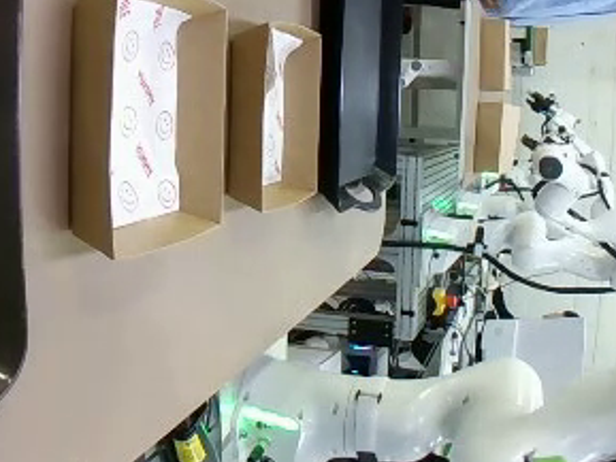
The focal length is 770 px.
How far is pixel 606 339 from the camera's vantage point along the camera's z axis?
4256 mm

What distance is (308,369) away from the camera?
3.469 feet

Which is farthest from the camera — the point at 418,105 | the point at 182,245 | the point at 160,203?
the point at 418,105

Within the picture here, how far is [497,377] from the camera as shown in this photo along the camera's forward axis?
1006 mm

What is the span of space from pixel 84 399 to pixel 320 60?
41.8 centimetres

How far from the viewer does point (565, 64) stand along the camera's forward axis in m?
4.308

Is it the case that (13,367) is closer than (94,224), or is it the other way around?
(13,367)

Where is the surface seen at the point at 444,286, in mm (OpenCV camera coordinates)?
(511, 208, 2863)

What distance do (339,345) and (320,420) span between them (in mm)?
1792

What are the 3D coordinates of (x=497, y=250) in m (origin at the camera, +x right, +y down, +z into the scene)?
(0.742, 0.075, 2.966)

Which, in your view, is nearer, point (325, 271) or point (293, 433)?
point (325, 271)

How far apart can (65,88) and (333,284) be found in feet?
1.857

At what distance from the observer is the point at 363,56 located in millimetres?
863

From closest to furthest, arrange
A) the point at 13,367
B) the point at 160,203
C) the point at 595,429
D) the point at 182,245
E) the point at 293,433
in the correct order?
the point at 13,367 < the point at 160,203 < the point at 182,245 < the point at 595,429 < the point at 293,433

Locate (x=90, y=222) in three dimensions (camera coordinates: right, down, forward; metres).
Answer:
(-0.115, -0.004, 0.398)

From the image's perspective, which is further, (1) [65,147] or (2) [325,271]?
(2) [325,271]

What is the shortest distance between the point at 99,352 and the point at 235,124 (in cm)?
21.5

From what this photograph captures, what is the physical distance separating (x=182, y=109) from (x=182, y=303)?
0.140m

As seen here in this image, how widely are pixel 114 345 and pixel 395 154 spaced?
664mm

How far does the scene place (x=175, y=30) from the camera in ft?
1.550

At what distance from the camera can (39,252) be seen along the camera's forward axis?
14.83 inches

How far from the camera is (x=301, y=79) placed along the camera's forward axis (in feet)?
2.319

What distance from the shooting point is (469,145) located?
252.0cm
